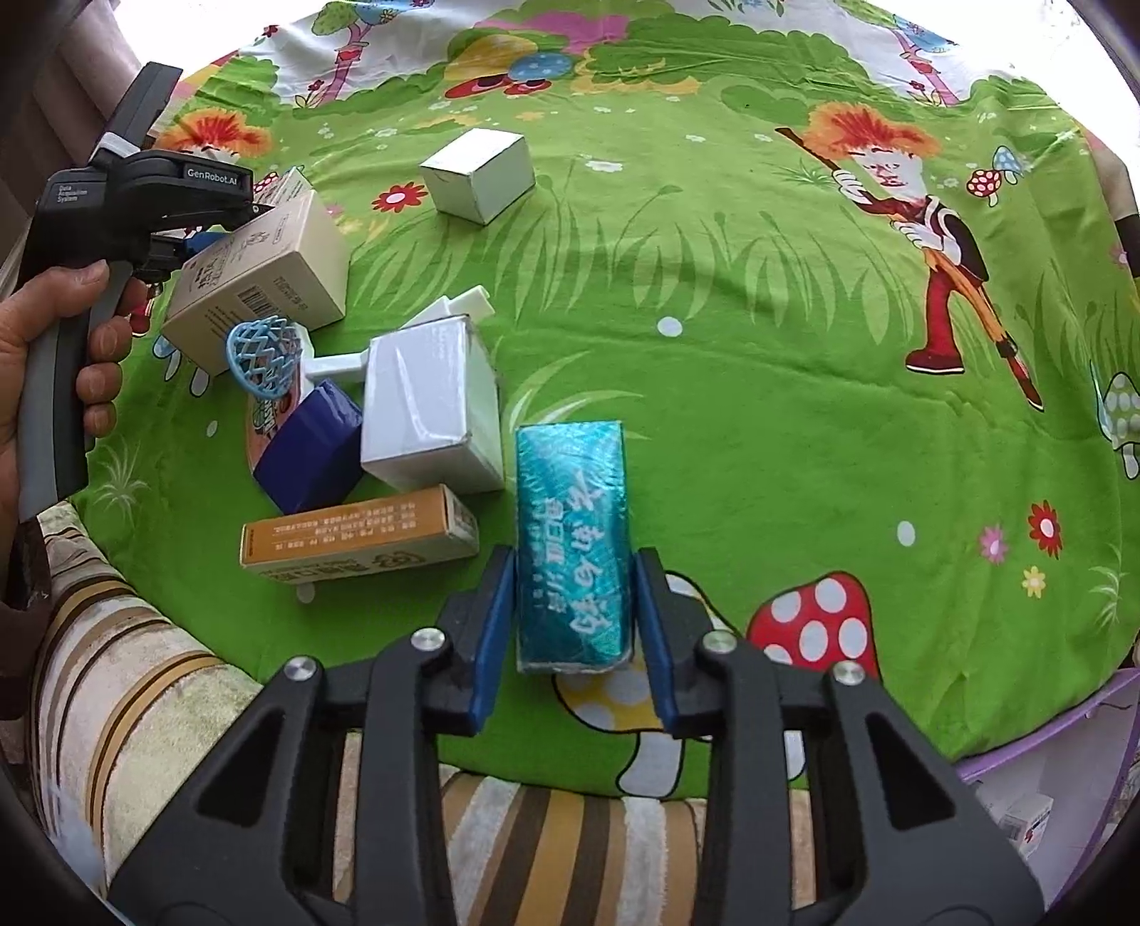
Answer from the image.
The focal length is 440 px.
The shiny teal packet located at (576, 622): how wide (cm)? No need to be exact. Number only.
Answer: 3
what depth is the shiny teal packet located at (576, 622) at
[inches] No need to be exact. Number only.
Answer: 4
